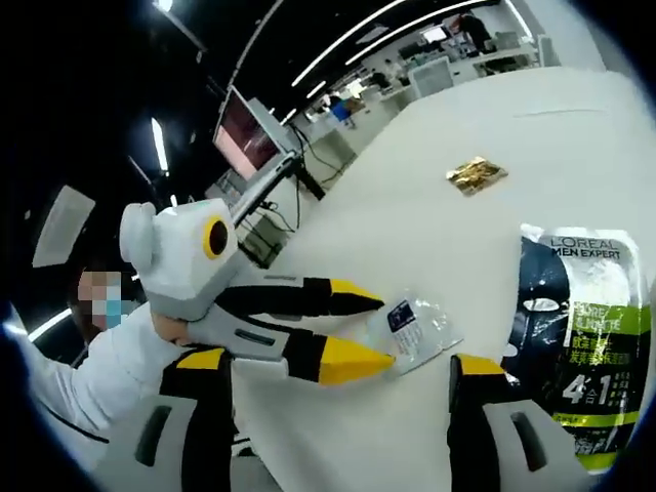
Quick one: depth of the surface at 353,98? 238.2 centimetres
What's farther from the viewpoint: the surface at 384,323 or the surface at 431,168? the surface at 431,168
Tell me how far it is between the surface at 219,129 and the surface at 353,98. 258.1 centimetres
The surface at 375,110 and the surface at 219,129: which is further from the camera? the surface at 375,110
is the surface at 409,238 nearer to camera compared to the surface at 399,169 yes
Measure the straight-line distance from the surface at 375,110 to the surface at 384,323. 265.8 centimetres
